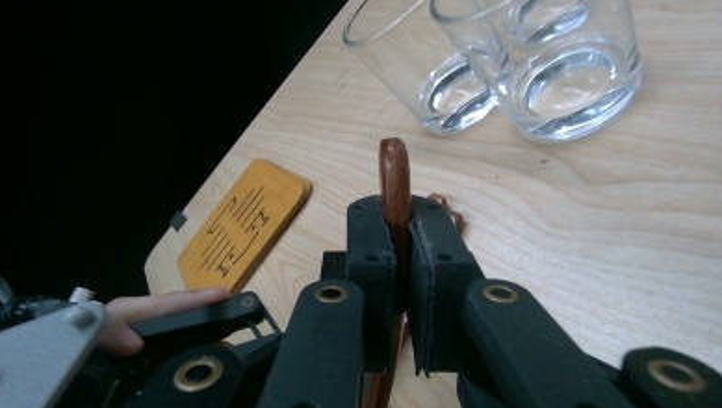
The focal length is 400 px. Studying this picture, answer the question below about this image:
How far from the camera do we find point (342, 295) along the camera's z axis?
2.81 inches

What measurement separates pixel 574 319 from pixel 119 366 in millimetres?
172

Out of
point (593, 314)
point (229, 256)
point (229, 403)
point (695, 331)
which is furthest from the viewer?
point (229, 256)

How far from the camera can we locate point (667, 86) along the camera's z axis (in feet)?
0.593

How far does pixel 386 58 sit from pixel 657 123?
0.433 ft

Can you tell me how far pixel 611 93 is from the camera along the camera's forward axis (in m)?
0.185

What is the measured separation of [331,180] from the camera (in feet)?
1.063

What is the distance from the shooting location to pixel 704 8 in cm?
19.1

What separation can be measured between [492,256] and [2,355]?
180 mm

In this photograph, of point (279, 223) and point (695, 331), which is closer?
point (695, 331)

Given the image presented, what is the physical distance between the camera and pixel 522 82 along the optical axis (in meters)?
0.178

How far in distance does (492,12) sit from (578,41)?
0.132 ft

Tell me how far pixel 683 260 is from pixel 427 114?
158 mm

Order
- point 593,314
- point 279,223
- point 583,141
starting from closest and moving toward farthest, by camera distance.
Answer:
point 593,314 < point 583,141 < point 279,223

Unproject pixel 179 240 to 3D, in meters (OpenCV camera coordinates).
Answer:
(-0.213, 0.042, 0.470)

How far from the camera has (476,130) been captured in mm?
245

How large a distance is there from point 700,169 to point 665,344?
6.9cm

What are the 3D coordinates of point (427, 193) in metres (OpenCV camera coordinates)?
(0.040, -0.006, 0.243)

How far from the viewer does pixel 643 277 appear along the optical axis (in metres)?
0.145

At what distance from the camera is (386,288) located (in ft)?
0.265

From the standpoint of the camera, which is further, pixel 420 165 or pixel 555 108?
pixel 420 165

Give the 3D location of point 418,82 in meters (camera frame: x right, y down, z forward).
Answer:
(0.033, -0.070, 0.233)

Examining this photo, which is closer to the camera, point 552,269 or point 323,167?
point 552,269
